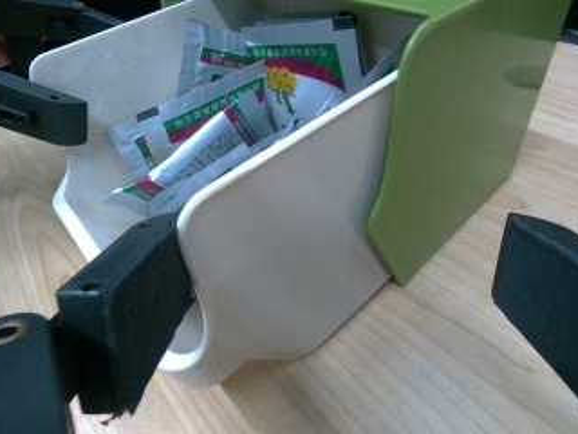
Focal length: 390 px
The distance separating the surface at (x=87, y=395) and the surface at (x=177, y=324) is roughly 23mm.
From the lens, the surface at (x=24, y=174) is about 314mm away.
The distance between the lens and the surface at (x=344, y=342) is 180mm.
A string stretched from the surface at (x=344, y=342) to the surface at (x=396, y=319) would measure 28mm.
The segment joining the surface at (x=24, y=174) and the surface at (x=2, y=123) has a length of 167mm.
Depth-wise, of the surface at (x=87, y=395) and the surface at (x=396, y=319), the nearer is the surface at (x=87, y=395).
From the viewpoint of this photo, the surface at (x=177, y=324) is 85mm away.
